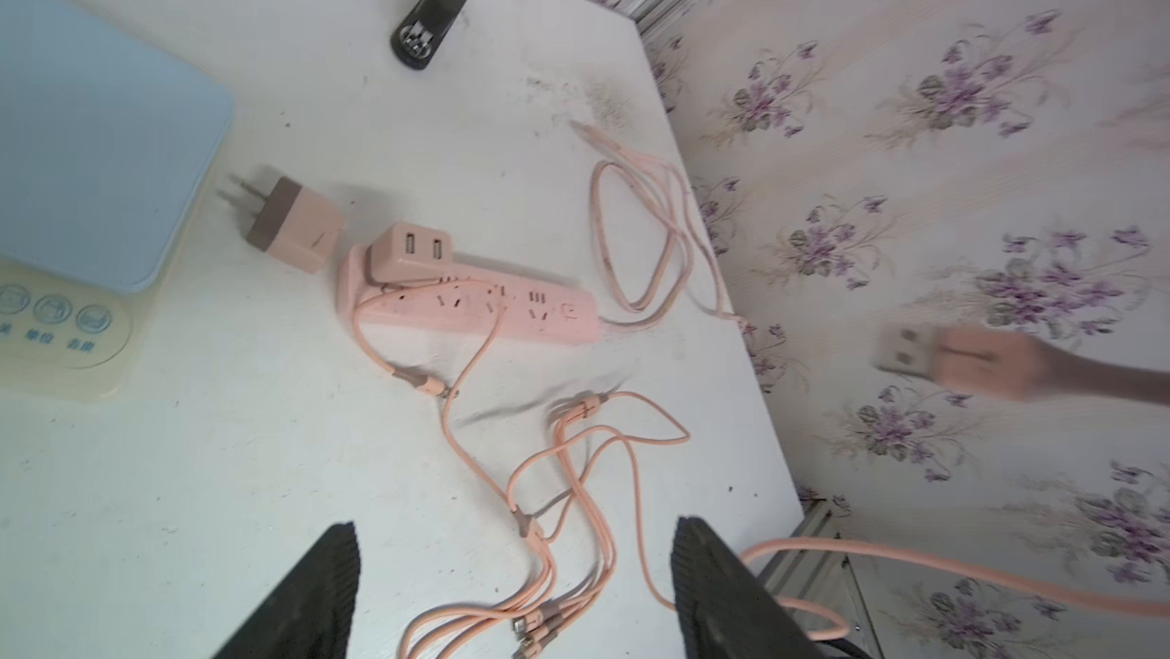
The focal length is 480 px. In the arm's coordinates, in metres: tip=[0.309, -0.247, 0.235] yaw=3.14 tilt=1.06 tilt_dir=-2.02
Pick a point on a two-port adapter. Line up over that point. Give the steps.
Two-port adapter: at (412, 248)
Where the gripper would land: (267, 524)
Offset right in the picture ≈ 0.037 m
Offset up in the picture ≈ 0.139 m
Picture right, in the arm's axes = (cos(yaw), sin(yaw)) = (cos(3.14), sin(3.14)) = (-1.000, 0.002)
Picture up, in the arm's axes = (-sin(yaw), cos(yaw)) = (-0.002, -1.000)
Move = offset right · picture right + offset up · picture up = 0.037 · (-1.000, 0.002) + 0.139 · (-0.002, -1.000) = (-0.037, -0.139) m
Target = tip + move = (0.309, -0.247) + (-0.037, -0.139) = (0.272, -0.386) m
Length of the move = √((-0.037)² + (-0.139)²) = 0.144 m
Lined up before moving (within 0.02 m)? 0.144 ≥ 0.02, so no
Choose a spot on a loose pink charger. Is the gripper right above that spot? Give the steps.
Loose pink charger: at (292, 224)
Where the gripper would land: (267, 524)
Offset right in the picture ≈ -0.022 m, ignoring height (the point only appears right of the landing spot because of the viewpoint)
Offset up in the picture ≈ 0.154 m
Picture right, in the arm's axes = (cos(yaw), sin(yaw)) = (cos(3.14), sin(3.14)) = (-1.000, 0.002)
Picture up, in the arm's axes = (-sin(yaw), cos(yaw)) = (-0.002, -1.000)
Move = offset right · picture right + offset up · picture up = -0.022 · (-1.000, 0.002) + 0.154 · (-0.002, -1.000) = (0.022, -0.154) m
Target = tip + move = (0.309, -0.247) + (0.022, -0.154) = (0.331, -0.401) m
Length of the move = √(0.022² + (-0.154)²) = 0.156 m
Lined up (within 0.02 m)? 0.156 ≥ 0.02, so no
